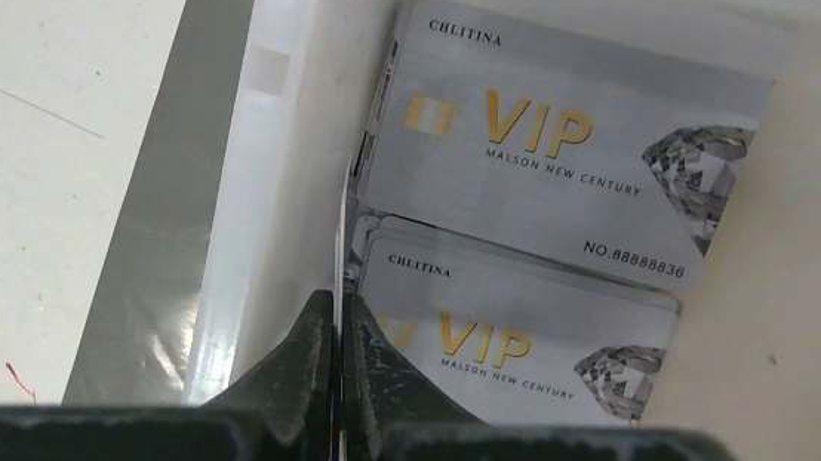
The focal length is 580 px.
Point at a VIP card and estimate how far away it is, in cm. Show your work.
Position in the image: (556, 146)
Opposite edges: (378, 94), (730, 189)
Size in pixels = √((730 - 378)² + (189 - 94)²) = 365 px
True size ≈ 8.7 cm
Depth = focal length × true size / size in pixels = 580 × 8.7 / 365 = 13.8 cm
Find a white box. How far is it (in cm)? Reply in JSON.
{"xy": [311, 24], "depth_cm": 9.0}
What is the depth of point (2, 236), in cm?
18.9
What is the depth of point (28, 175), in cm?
18.2
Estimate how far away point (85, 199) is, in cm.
18.0
